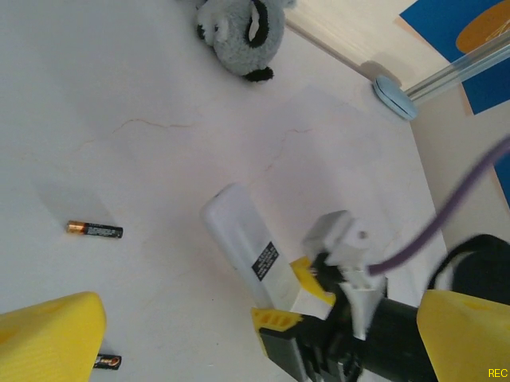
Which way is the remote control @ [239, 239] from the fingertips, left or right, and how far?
left 0.016 meters
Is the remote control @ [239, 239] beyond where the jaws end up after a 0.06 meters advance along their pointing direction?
yes
